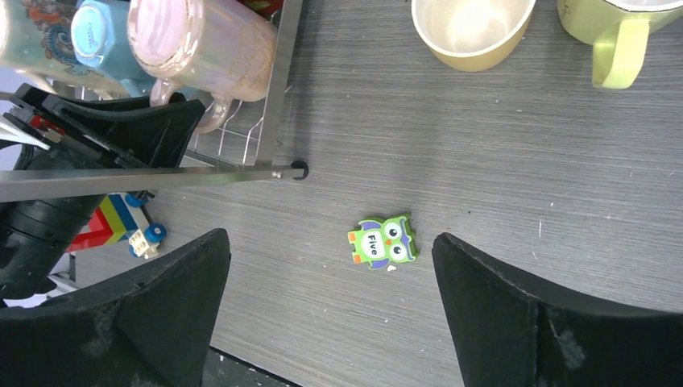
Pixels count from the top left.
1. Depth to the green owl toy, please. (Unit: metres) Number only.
0.372
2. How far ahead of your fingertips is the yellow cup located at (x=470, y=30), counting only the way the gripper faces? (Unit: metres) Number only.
0.248
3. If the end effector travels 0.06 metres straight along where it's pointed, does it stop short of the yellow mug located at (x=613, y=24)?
Yes.
